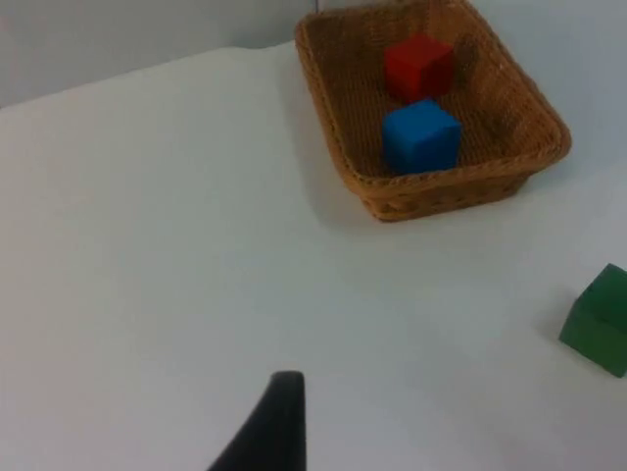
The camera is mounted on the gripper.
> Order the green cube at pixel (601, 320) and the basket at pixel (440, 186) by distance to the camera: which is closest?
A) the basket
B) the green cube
B
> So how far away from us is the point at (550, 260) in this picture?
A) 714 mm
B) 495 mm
B
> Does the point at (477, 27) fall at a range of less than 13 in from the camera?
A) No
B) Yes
A
